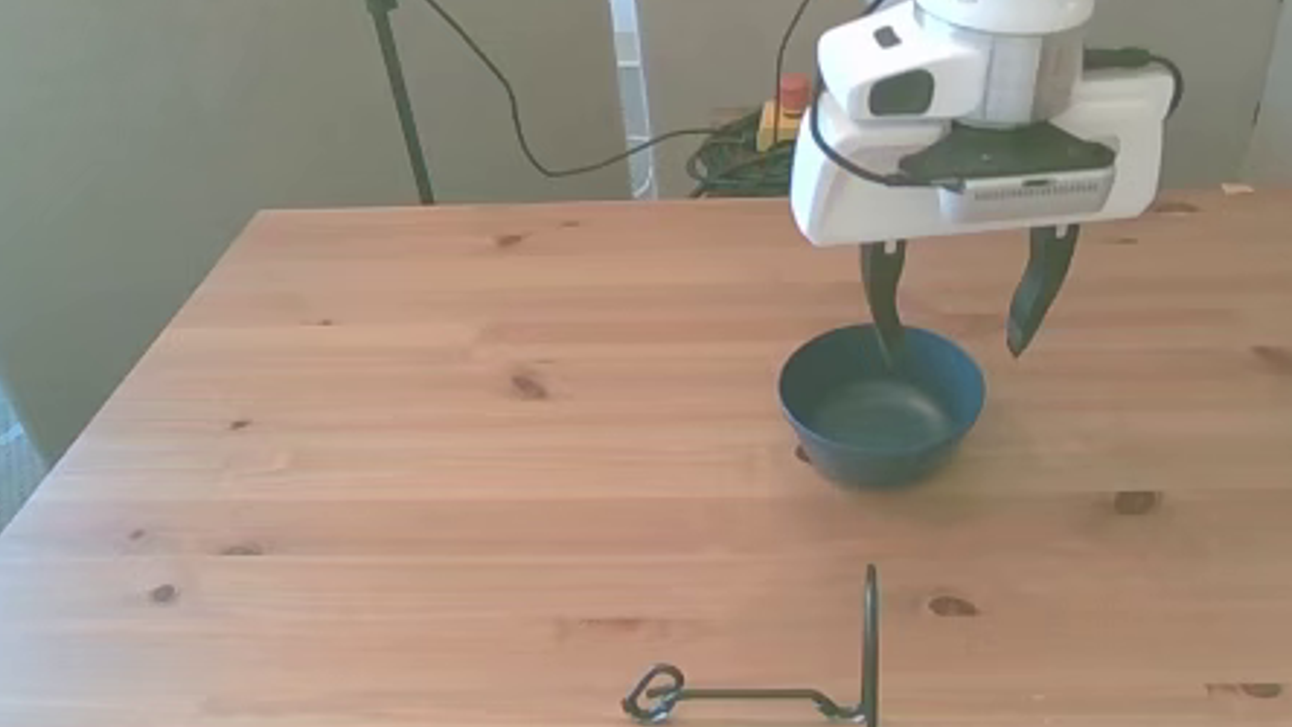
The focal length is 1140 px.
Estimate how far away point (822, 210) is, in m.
0.589
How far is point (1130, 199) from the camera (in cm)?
62.4
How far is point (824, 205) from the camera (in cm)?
58.7
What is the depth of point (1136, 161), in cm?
61.0
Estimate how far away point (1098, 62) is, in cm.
58.6
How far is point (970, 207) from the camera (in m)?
0.607
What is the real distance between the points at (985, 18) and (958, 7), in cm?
1.4
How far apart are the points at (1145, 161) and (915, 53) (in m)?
0.152
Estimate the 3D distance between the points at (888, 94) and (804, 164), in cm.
6.5
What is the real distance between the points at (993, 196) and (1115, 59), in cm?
9.3
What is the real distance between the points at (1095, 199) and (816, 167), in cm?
16.1
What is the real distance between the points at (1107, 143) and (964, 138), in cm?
8.5
